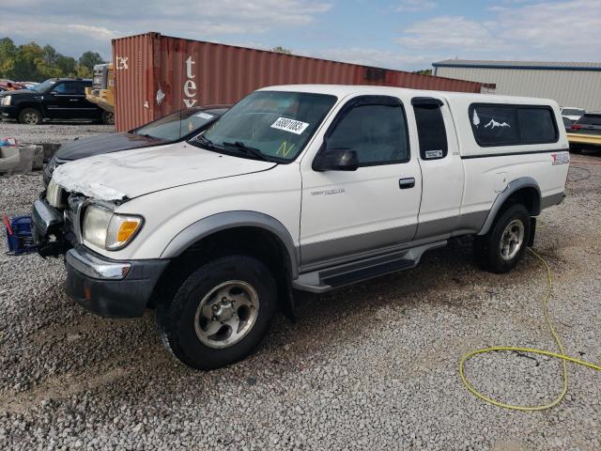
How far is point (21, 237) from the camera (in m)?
3.680
